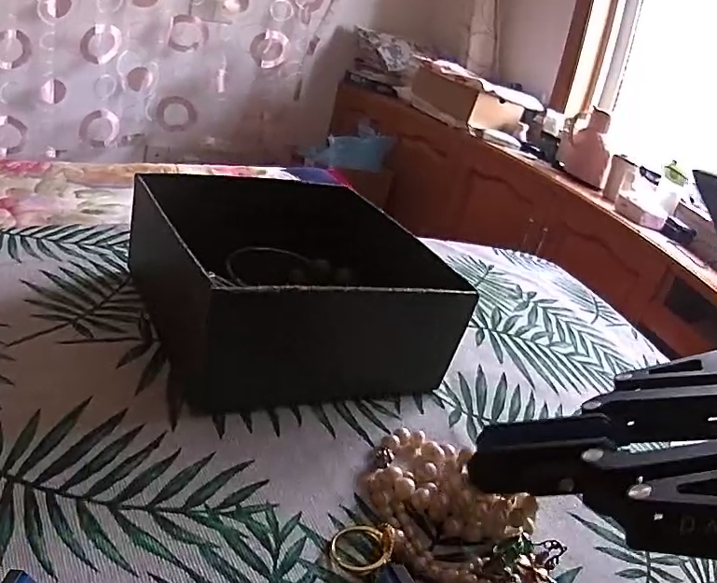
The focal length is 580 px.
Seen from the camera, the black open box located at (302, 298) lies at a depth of 8.2 inches.
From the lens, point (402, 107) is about 79.8 inches away.
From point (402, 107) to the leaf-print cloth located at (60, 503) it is 79.9 inches.
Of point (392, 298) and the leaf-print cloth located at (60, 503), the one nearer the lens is the leaf-print cloth located at (60, 503).
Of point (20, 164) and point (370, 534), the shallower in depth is point (370, 534).
